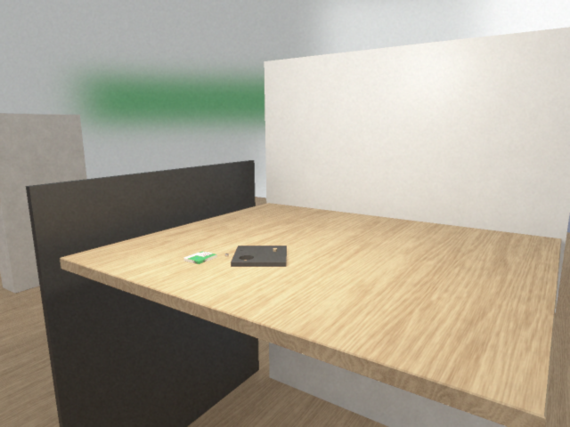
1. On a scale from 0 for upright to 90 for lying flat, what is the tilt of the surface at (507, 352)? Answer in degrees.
90
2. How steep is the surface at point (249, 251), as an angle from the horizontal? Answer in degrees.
1
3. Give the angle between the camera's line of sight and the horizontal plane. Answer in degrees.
12
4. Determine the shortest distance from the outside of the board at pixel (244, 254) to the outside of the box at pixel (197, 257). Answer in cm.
4.3
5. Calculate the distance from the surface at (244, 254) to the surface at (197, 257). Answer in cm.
11.4
